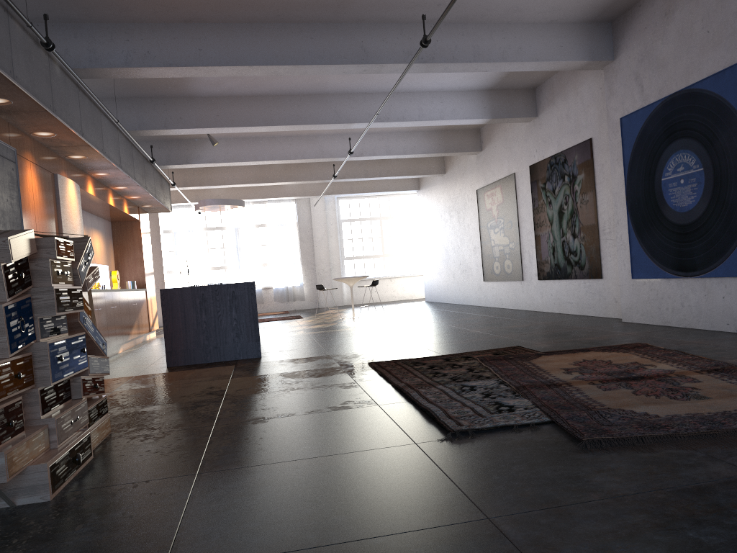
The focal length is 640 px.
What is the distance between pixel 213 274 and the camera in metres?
21.3

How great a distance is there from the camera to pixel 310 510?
249 centimetres

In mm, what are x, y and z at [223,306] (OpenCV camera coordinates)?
(-2147, 199, 7947)

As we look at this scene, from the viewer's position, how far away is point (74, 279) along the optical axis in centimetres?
376

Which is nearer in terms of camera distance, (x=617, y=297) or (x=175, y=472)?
(x=175, y=472)

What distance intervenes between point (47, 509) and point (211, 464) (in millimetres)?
754

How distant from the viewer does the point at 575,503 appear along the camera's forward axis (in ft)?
7.65

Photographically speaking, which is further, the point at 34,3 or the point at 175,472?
the point at 34,3

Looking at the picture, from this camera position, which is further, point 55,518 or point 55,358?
point 55,358

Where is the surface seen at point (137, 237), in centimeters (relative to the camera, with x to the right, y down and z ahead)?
(-523, -106, 1292)

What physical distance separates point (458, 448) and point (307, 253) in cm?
1899

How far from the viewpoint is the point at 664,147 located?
7508mm

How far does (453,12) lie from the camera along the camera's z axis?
25.1 ft

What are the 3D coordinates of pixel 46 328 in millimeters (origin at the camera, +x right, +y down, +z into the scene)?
(-1845, 202, 3368)

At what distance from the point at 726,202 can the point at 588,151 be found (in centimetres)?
332

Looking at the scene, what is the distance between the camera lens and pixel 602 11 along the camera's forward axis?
800 centimetres

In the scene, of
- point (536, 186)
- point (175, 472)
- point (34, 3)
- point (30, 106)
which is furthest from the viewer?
point (536, 186)

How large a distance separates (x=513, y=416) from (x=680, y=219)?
4763 mm

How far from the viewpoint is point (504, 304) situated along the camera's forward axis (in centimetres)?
1361

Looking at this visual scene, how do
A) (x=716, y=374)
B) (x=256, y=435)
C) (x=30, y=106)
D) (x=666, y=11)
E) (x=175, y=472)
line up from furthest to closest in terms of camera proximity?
(x=666, y=11) > (x=30, y=106) > (x=716, y=374) > (x=256, y=435) > (x=175, y=472)

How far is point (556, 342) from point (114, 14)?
6021mm

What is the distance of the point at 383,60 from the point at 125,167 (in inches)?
169

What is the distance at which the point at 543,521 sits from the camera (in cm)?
219
